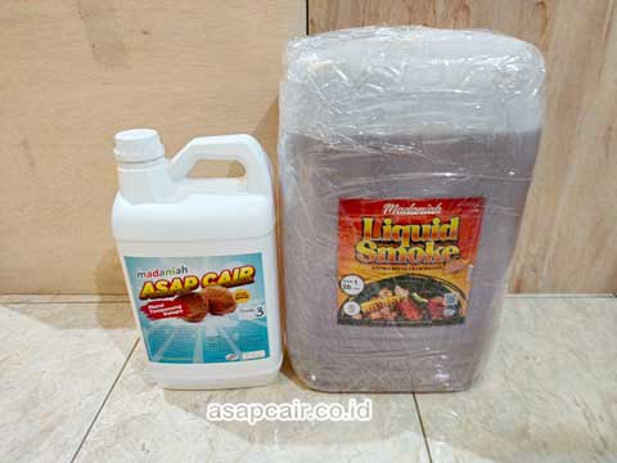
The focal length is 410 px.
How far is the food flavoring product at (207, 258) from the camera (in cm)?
54.3
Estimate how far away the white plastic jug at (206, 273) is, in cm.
54.3
